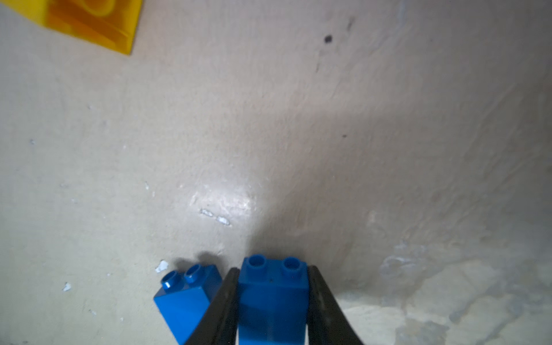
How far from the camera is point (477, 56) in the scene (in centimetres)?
7.2

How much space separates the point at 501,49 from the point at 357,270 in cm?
10.3

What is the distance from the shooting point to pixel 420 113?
7.9cm

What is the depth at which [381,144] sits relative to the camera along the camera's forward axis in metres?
0.08

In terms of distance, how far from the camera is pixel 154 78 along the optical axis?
0.298ft

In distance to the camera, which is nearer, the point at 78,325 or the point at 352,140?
the point at 352,140

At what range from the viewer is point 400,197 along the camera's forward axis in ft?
0.29

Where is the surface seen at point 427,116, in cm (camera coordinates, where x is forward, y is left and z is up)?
(7.9, -6.3, 2.1)

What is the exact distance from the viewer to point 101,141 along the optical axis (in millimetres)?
103

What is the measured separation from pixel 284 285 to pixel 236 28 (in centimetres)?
10.2

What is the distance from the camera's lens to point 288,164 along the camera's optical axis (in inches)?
3.61

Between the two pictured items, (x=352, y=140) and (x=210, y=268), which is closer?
(x=352, y=140)

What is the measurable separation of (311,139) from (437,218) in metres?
0.07

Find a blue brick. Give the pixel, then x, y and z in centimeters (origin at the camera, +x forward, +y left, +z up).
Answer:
[272,298], at (8.2, 0.0, -5.0)

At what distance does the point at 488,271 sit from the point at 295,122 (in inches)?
4.42

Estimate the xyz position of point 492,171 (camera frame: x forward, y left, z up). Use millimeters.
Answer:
(81, -92, 0)

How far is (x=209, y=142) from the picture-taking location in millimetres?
94
